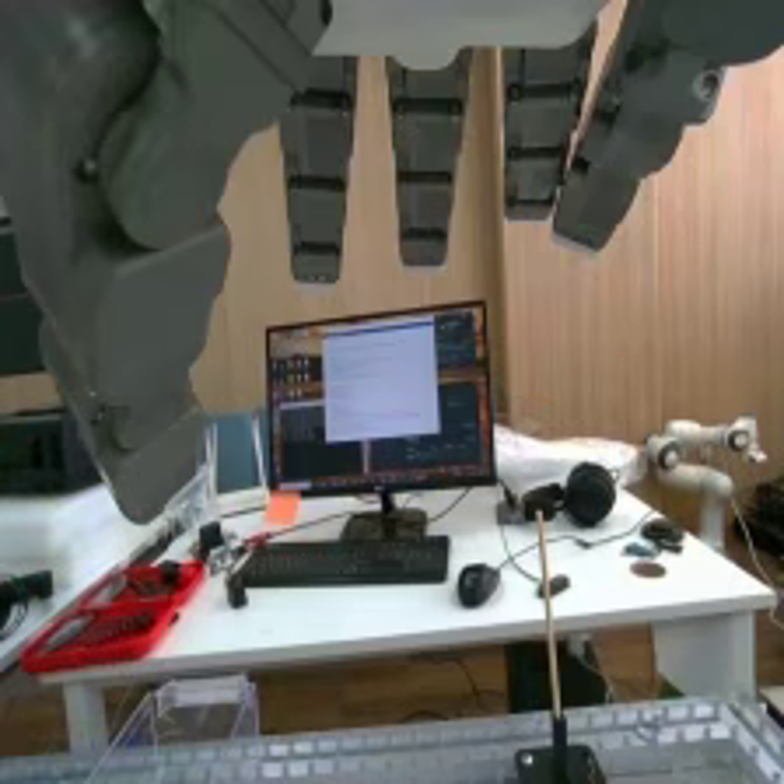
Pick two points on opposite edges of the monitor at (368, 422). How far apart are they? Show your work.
Real size ~ 53.0 cm
Edges: (269, 432), (492, 410)
Size in pixels = sqrt((492 - 269)**2 + (432 - 410)**2) = 224 px
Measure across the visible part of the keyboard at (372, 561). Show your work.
Real size ~ 42.3 cm
Edges: (242, 565), (445, 559)
Size in pixels = sqrt((445 - 242)**2 + (565 - 559)**2) = 203 px
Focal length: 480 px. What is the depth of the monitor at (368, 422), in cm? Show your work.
Depth = focal length * real size / size in pixels = 480 * 53.0 / 224 = 113.6 cm
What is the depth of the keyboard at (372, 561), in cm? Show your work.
Depth = focal length * real size / size in pixels = 480 * 42.3 / 203 = 100.0 cm
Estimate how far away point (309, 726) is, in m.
1.78
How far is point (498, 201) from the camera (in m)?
2.64
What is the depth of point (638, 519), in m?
1.05
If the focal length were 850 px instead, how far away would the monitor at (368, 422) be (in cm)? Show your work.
Depth = focal length * real size / size in pixels = 850 * 53.0 / 224 = 201.1 cm
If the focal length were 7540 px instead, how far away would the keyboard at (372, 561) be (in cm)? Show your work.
Depth = focal length * real size / size in pixels = 7540 * 42.3 / 203 = 1571.1 cm
